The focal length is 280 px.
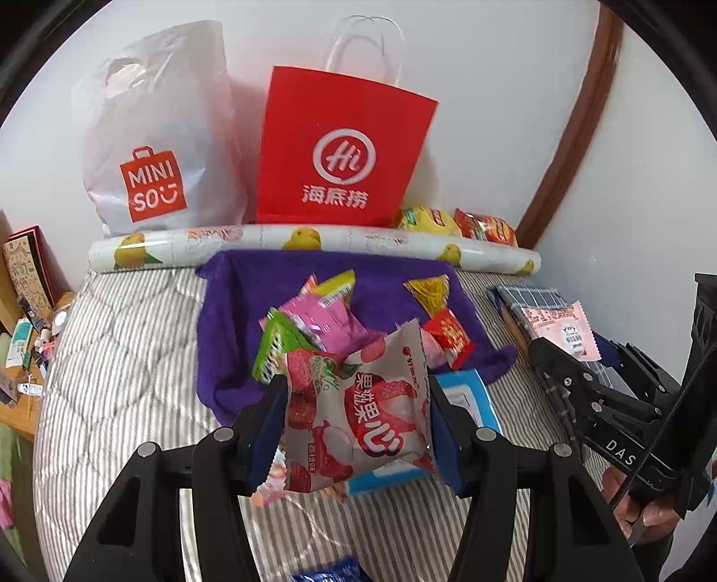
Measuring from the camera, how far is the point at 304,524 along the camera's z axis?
17.7 centimetres

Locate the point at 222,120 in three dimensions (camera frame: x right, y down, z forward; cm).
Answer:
(-16.5, -24.0, 25.6)

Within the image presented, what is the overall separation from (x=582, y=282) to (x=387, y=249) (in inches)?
21.76

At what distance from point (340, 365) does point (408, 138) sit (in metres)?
0.346

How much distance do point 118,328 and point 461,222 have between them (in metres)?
0.660

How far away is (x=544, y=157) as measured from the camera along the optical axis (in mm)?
504

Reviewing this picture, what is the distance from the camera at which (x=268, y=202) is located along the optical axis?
36.3 centimetres

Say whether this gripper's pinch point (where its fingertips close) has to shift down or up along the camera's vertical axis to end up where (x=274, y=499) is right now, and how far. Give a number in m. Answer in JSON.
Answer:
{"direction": "down", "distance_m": 0.123}

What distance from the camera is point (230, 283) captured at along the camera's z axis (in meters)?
0.296

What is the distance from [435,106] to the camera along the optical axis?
0.963ft

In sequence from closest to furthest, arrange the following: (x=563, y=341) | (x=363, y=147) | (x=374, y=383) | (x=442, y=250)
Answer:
(x=374, y=383) → (x=563, y=341) → (x=363, y=147) → (x=442, y=250)

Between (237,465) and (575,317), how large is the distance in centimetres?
23.1

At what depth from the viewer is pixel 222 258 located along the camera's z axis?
1.018 feet

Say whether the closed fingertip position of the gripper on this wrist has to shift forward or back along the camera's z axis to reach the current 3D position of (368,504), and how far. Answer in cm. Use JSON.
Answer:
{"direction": "forward", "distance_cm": 7.1}

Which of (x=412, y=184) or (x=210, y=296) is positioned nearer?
(x=210, y=296)

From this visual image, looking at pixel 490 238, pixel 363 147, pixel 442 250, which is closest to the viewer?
pixel 363 147

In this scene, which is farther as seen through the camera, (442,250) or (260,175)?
(442,250)

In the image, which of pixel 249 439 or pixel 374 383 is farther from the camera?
pixel 374 383

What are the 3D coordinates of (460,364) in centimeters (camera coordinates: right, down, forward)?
(13.4, 6.8, 32.8)

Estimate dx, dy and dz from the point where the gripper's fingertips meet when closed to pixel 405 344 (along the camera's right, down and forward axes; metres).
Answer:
(0.022, -0.020, -0.013)

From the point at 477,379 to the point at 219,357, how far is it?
0.251m

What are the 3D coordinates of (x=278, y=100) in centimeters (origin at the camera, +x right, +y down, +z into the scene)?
(-9.0, -25.2, 25.0)

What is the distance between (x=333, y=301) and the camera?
0.851ft

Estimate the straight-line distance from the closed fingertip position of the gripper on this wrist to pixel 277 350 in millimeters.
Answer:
119

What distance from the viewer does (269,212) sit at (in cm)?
37.6

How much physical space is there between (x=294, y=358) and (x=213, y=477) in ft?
0.243

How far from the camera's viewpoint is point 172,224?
298 mm
